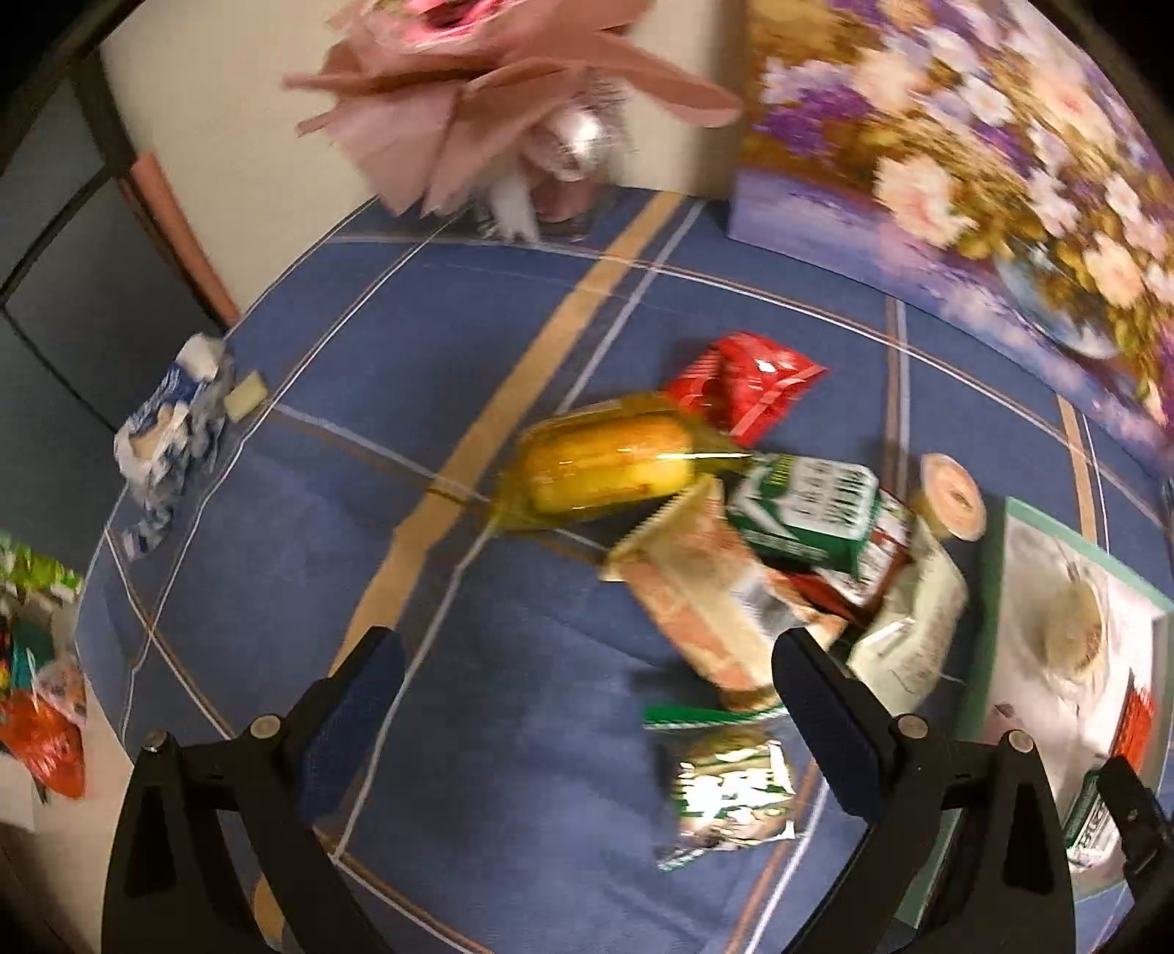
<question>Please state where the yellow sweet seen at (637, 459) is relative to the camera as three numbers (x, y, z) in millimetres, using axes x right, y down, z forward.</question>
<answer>[22, -19, 188]</answer>
